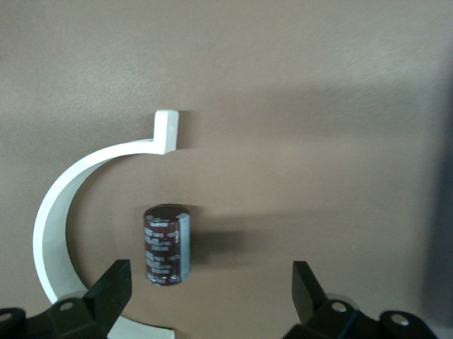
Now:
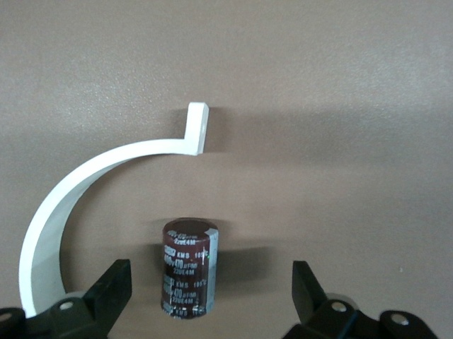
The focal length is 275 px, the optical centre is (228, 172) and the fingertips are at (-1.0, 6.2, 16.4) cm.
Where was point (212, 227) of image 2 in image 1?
[184, 211]
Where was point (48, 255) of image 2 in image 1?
[55, 236]
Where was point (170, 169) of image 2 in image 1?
[149, 164]
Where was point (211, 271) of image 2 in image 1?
[184, 248]
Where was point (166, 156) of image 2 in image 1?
[141, 155]
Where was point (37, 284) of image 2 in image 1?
[49, 258]
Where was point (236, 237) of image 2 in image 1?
[207, 219]
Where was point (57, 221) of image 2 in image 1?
[60, 209]
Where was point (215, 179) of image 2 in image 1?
[188, 171]
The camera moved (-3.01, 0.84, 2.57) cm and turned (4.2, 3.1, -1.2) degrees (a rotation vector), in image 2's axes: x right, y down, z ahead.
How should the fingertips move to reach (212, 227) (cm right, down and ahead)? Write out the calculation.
Same point in image 1: (184, 211)
Lens distortion: small
With the camera's turn undone = (184, 211) rotated by (-4.2, -3.1, 1.2) degrees = (167, 231)
Parallax in x = 167 − 212 = -45 px
Pixels from centre = 167 − 228 = -61 px
Depth = (focal length × move right − pixels from centre × move ahead) / parallax = (275 × (-3.01) − (-61) × 2.57) / (-45) = (-827.75 − (-156.77)) / (-45) = -670.98 / (-45) = 14.9 cm
Right of the camera = (x − centre x) × depth / focal length = (212 − 228) × 14.9 / 275 = -0.9 cm
Down from the camera = (y − centre y) × depth / focal length = (227 − 172) × 14.9 / 275 = 3.0 cm
From the fingertips = (right, down, depth) − fingertips = (-0.9, 3.0, 14.9) − (-1.0, 6.2, 16.4) = (0.1, -3.2, -1.5) cm
Would closing now pinch that exact spot? no
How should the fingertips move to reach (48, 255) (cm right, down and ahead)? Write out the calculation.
Same point in image 1: (55, 236)
Lens distortion: small
With the camera's turn undone = (55, 236) rotated by (-4.2, -3.1, 1.2) degrees = (28, 256)
Parallax in x = 28 − 48 = -20 px
Pixels from centre = 28 − 228 = -200 px
Depth = (focal length × move right − pixels from centre × move ahead) / parallax = (275 × (-3.01) − (-200) × 2.57) / (-20) = (-827.75 − (-514)) / (-20) = -313.75 / (-20) = 15.7 cm
Right of the camera = (x − centre x) × depth / focal length = (48 − 228) × 15.7 / 275 = -10.3 cm
Down from the camera = (y − centre y) × depth / focal length = (255 − 172) × 15.7 / 275 = 4.7 cm
From the fingertips = (right, down, depth) − fingertips = (-10.3, 4.7, 15.7) − (-1.0, 6.2, 16.4) = (-9.3, -1.5, -0.7) cm
Would closing now pinch that exact spot? no
